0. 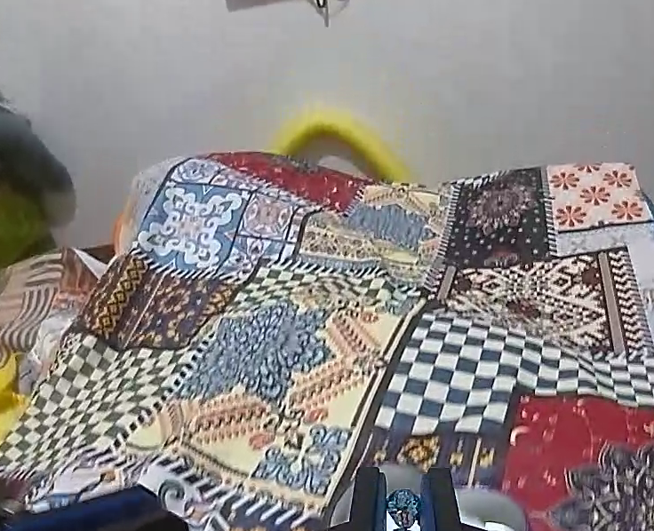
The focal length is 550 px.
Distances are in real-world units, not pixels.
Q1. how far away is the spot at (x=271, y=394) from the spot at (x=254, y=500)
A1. Roughly 8.5cm

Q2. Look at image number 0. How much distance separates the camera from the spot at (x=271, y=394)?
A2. Roughly 37.8cm

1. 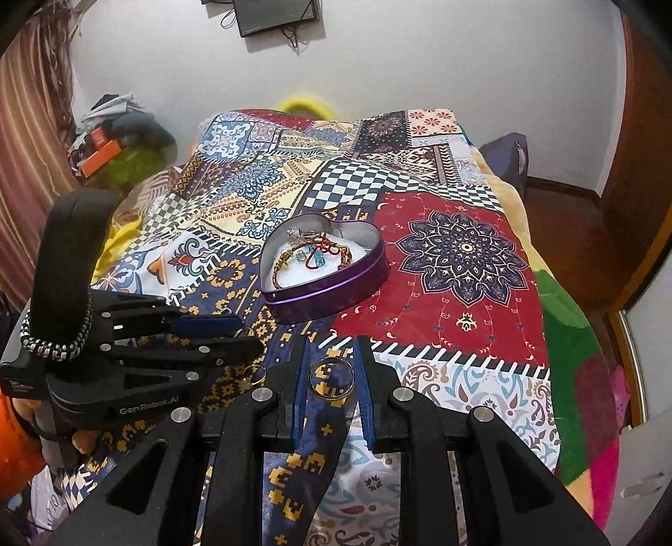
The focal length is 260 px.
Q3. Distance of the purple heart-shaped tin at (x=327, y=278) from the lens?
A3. Roughly 17.2cm

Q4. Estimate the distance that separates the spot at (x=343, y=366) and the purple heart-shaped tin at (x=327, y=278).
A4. Roughly 5.7cm

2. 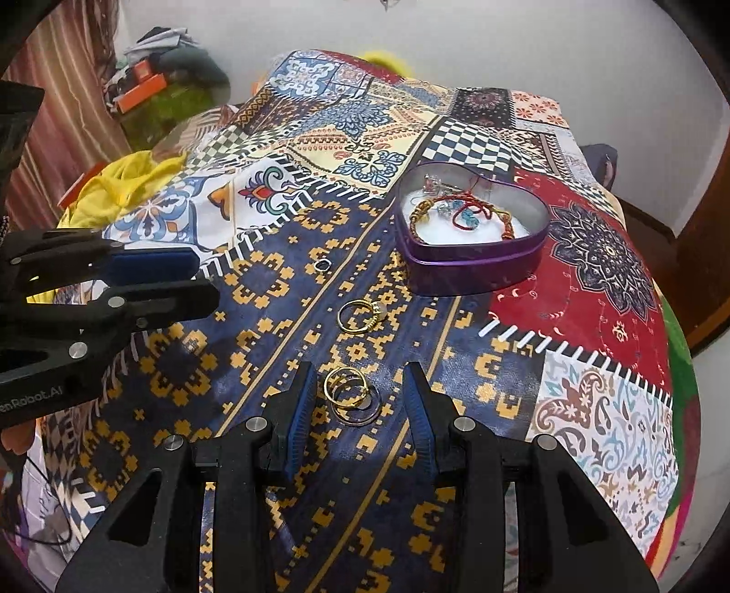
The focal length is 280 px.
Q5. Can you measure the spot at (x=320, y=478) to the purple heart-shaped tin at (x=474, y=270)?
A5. Roughly 11.9cm

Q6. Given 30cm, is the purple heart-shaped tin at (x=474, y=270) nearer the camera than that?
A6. Yep

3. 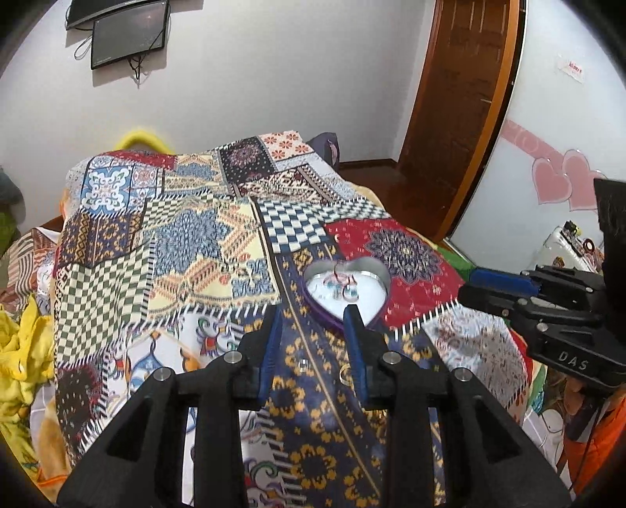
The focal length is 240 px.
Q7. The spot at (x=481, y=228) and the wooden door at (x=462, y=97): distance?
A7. Roughly 100.3cm

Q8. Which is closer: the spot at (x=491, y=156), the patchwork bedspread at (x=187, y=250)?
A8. The patchwork bedspread at (x=187, y=250)

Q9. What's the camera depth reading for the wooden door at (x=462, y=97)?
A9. Roughly 119.5cm

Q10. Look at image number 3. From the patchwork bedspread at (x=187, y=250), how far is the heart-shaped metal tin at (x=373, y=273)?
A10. Roughly 23.9cm

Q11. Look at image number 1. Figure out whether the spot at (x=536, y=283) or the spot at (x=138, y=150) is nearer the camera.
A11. The spot at (x=536, y=283)

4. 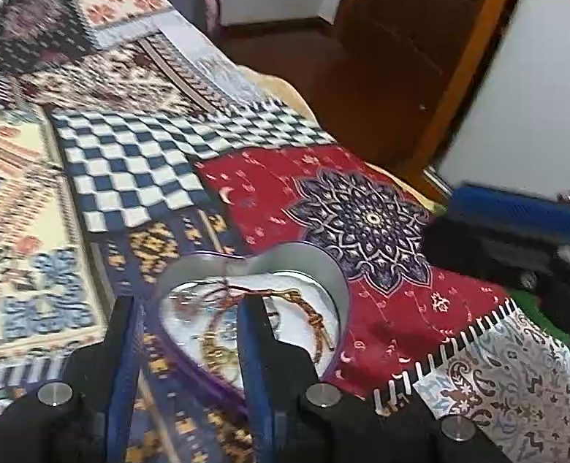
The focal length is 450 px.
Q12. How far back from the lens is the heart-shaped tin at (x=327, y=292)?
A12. Roughly 23.7cm

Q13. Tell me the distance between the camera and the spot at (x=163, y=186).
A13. Roughly 29.5cm

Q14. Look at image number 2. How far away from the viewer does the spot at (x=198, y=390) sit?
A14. Roughly 11.9cm

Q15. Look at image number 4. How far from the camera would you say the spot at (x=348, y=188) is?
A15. Roughly 33.2cm

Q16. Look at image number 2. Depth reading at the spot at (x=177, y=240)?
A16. Roughly 17.5cm

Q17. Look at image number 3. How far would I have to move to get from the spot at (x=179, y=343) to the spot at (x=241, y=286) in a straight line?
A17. Roughly 10.4cm

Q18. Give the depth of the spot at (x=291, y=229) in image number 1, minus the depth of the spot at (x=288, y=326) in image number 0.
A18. -21.1cm

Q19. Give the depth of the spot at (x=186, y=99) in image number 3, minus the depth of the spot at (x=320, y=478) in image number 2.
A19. 84.5cm

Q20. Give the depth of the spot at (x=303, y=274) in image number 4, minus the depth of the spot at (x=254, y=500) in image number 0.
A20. -6.6cm

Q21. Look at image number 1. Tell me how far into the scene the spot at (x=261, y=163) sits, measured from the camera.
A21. Roughly 39.5cm

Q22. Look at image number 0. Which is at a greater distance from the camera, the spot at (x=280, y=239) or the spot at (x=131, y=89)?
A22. The spot at (x=131, y=89)

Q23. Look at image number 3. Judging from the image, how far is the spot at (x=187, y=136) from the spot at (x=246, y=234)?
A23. Roughly 115.5cm

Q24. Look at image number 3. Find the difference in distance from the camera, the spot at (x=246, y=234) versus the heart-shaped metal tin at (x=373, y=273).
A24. Roughly 5.0cm

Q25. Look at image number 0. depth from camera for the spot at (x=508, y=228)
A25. Roughly 68.3cm

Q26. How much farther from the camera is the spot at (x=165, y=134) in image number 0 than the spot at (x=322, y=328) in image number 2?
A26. 143.2cm

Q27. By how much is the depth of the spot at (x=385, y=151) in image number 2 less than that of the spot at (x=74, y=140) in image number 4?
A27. 5.3cm

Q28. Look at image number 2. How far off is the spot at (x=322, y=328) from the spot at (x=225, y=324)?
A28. Roughly 5.4cm

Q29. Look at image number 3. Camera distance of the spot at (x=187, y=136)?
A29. Roughly 108.9cm

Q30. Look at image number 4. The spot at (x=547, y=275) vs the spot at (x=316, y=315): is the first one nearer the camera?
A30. Yep

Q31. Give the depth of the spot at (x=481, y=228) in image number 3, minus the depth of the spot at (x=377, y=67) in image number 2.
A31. 45.0cm

